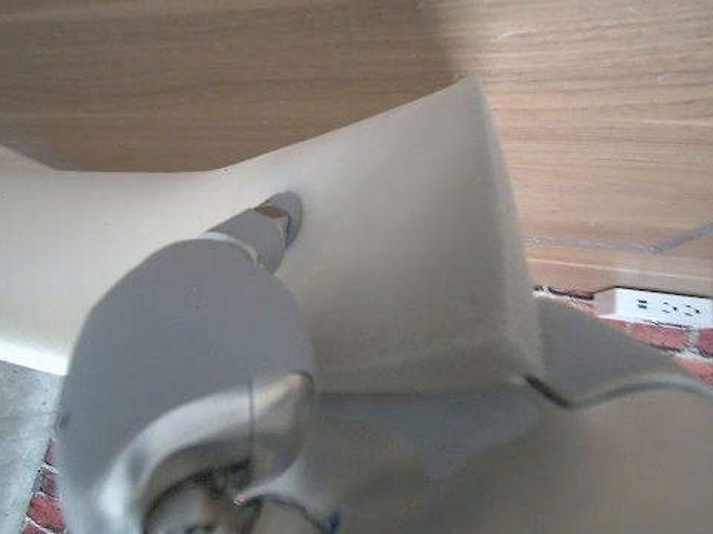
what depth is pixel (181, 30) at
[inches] Approx. 9.7 in
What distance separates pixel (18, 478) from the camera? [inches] Approx. 31.1 in
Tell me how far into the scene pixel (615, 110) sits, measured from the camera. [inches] Approx. 11.9 in
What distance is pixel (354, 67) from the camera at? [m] Approx. 0.273 m
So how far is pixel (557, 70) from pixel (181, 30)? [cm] Approx. 28.3 cm
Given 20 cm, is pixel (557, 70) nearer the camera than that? Nope
